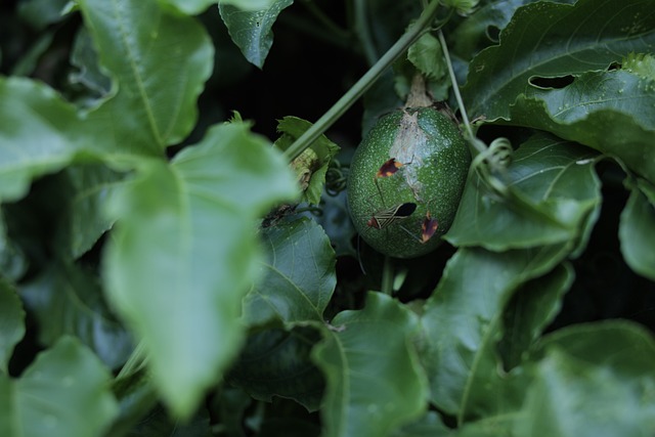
Which one's further back, the unripe fruit located at (407, 181) or the green leaf located at (192, 255)? Answer in a sentence.
=> Of the unripe fruit located at (407, 181) and the green leaf located at (192, 255), the one with the larger depth is the unripe fruit.
How distant is the unripe fruit located at (407, 181) from the surface at (592, 86)? A rough figure will do. Answer in a sentence.
=> The estimated distance from the unripe fruit located at (407, 181) to the surface at (592, 86) is 8 cm.
Could you estimate how far the curled tendril located at (494, 165) is from the camera? A rough figure will do. Answer in a sentence.
=> The scene depth at the curled tendril located at (494, 165) is 40 cm.
